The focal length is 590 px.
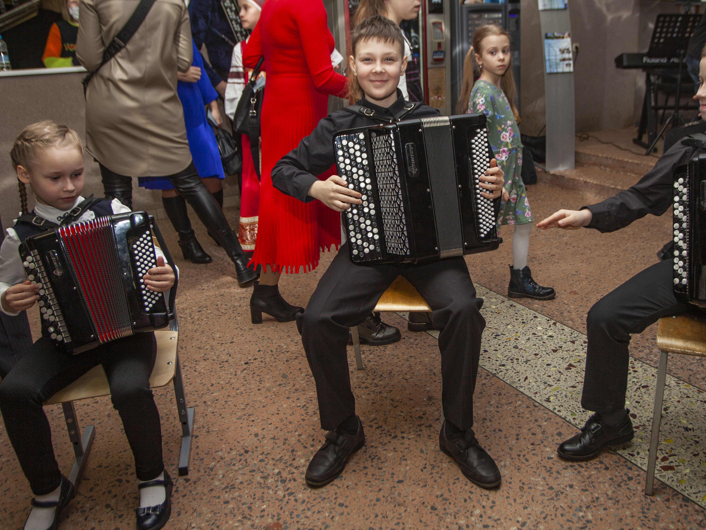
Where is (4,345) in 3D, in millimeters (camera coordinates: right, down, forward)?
(-1259, 291, 2287)

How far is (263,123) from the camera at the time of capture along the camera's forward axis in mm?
2409

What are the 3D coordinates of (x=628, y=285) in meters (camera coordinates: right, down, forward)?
(0.80, 0.06, 1.63)

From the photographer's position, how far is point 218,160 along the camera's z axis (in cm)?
344

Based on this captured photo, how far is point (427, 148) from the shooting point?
1.62 meters

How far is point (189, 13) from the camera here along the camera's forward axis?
3.97 meters

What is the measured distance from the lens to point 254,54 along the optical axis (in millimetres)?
2547

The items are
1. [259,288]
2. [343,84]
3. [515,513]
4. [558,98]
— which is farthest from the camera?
[558,98]

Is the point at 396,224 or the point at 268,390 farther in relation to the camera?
the point at 268,390

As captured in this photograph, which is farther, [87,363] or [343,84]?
[343,84]

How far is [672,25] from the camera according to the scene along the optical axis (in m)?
4.45

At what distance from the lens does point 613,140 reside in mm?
5337

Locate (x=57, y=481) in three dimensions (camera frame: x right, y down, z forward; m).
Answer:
(-0.79, 0.58, 1.68)

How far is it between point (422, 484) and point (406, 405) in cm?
39

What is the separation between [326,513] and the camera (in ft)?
5.42

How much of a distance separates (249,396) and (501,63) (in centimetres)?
172

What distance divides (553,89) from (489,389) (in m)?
3.15

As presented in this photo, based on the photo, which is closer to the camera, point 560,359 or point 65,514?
point 65,514

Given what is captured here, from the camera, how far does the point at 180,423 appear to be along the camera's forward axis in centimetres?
204

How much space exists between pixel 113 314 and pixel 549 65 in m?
3.90

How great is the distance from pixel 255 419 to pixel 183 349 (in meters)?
0.68

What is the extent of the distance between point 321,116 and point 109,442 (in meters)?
1.44

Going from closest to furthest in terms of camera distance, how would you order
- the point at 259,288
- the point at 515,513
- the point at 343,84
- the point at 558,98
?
1. the point at 515,513
2. the point at 343,84
3. the point at 259,288
4. the point at 558,98
